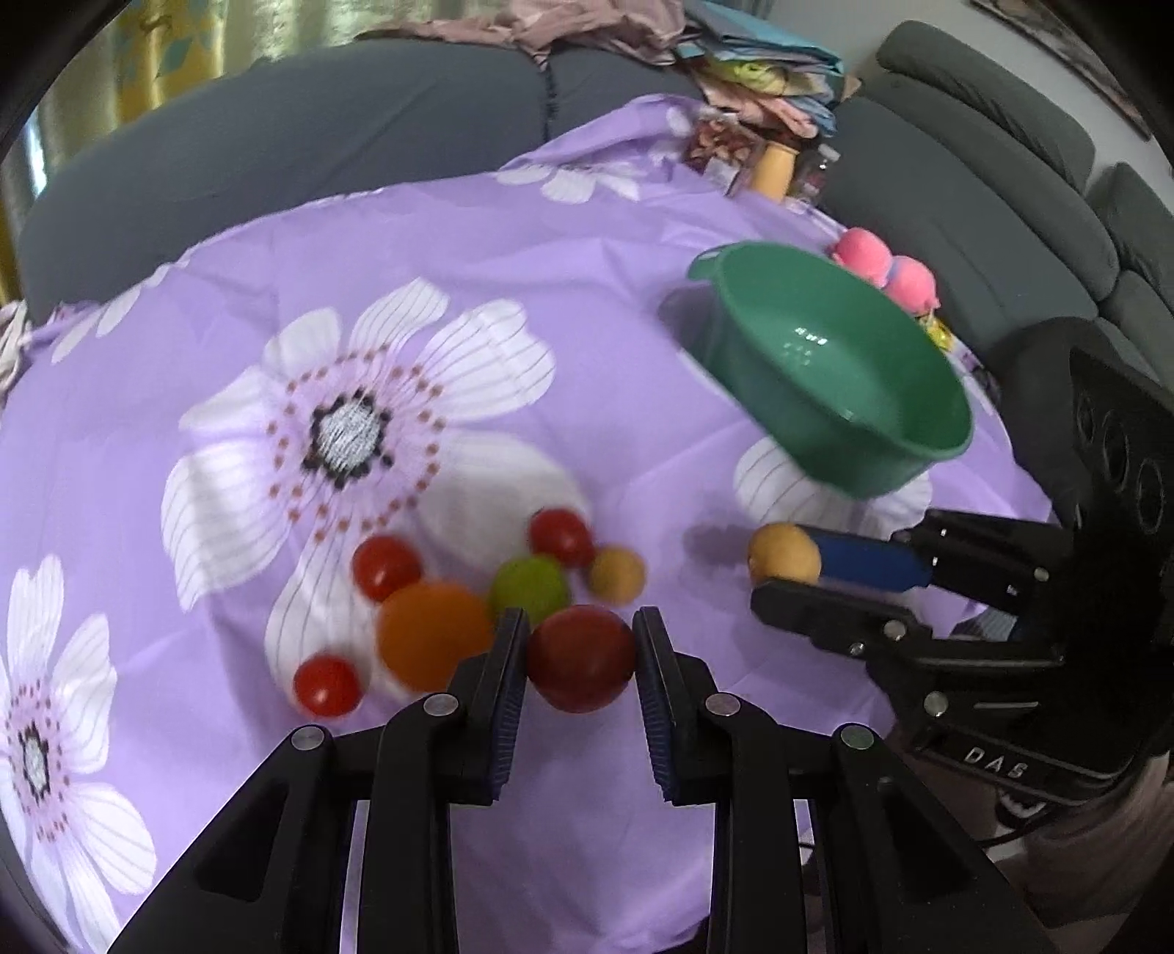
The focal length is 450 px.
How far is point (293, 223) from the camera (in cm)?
32.4
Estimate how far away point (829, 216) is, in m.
0.615
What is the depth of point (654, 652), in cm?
9.7
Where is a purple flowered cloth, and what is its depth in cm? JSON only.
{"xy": [441, 309], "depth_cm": 24.2}
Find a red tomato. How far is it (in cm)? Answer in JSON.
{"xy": [582, 657], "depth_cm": 10.4}
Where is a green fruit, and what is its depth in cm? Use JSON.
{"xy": [530, 588], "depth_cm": 16.7}
